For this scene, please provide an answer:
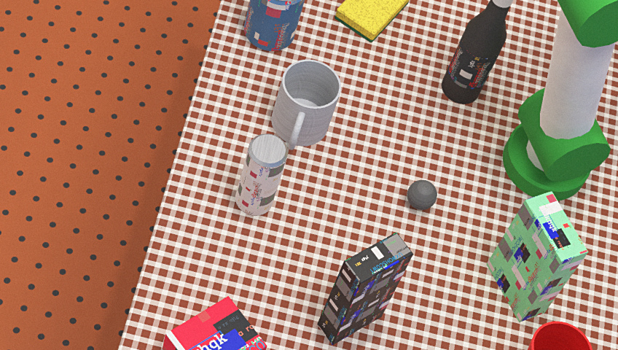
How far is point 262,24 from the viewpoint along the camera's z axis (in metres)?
2.05

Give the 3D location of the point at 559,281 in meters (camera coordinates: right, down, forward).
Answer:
(0.331, 0.141, 1.852)

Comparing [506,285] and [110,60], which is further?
[110,60]

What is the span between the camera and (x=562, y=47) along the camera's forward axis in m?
1.78

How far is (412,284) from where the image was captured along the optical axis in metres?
1.93

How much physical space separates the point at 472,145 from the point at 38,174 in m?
0.99

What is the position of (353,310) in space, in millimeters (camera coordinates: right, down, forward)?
(57, 172, 1787)

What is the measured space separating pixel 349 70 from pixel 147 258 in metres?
0.45

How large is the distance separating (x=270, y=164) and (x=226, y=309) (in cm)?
19.7

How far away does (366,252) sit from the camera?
1736 millimetres

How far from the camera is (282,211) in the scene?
1.96 metres

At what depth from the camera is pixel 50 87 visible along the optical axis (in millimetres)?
2812

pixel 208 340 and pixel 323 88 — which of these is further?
pixel 323 88

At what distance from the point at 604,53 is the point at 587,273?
372 millimetres

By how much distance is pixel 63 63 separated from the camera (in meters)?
2.85

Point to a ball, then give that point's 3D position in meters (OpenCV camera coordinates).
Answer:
(422, 195), at (0.159, 0.028, 1.967)

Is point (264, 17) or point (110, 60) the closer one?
point (264, 17)

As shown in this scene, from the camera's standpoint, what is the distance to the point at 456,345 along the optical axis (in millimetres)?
1894
